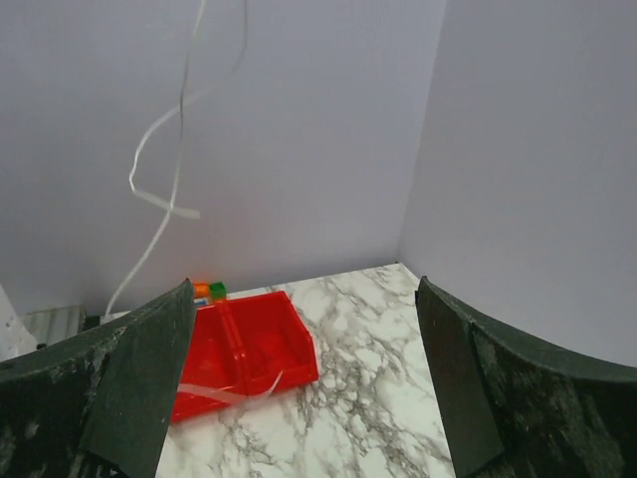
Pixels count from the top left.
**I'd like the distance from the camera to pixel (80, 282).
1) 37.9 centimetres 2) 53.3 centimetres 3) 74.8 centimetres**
3

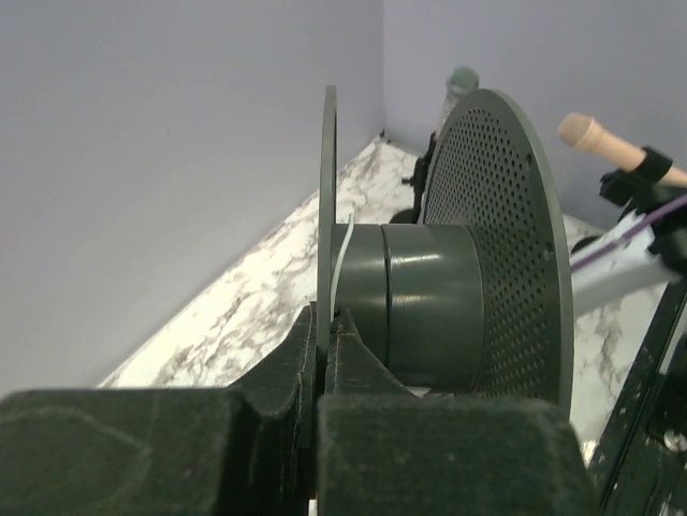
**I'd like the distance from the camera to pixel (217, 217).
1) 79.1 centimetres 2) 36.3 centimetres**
1

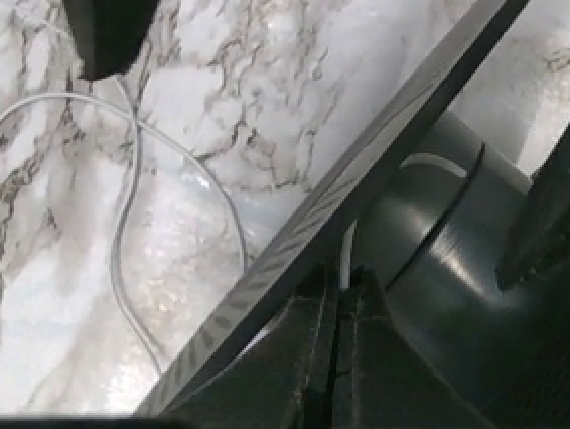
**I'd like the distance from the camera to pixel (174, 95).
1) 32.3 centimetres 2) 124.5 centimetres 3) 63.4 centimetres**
1

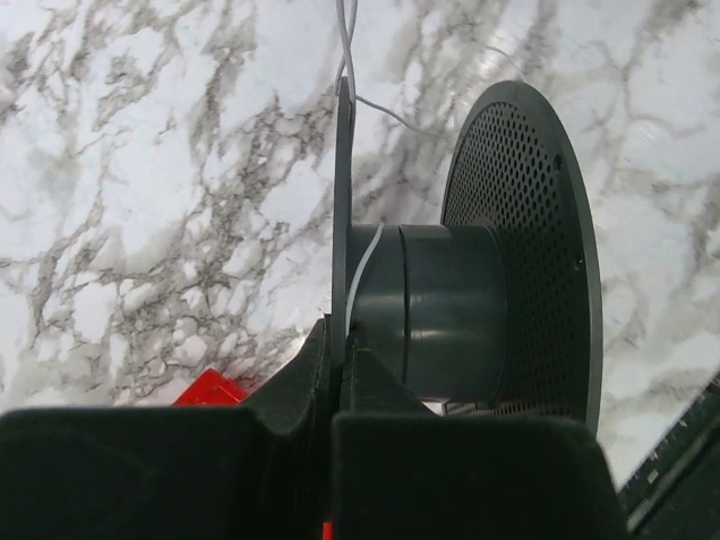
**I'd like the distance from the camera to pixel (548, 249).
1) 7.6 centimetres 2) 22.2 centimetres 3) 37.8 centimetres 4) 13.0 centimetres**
4

